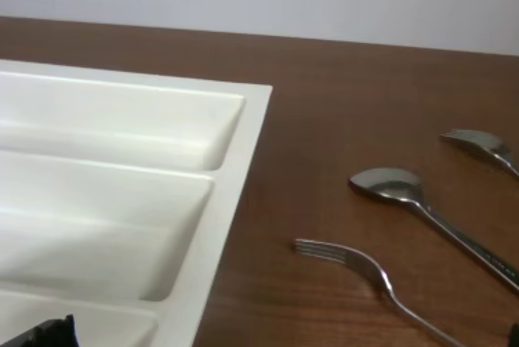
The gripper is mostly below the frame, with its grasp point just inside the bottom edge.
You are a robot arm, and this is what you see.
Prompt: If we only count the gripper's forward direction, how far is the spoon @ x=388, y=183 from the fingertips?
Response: Roughly 251 millimeters.

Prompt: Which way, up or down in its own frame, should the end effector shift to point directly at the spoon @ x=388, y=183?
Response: It's down in the gripper's frame.

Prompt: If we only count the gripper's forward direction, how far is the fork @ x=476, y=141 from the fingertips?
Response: Roughly 310 millimeters.

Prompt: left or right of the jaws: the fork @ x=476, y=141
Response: That's right.

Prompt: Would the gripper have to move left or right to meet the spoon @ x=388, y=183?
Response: For the spoon @ x=388, y=183, it's right.

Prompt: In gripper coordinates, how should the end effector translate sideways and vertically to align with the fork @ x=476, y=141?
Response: The gripper should go 169 millimeters to the right and 65 millimeters down.

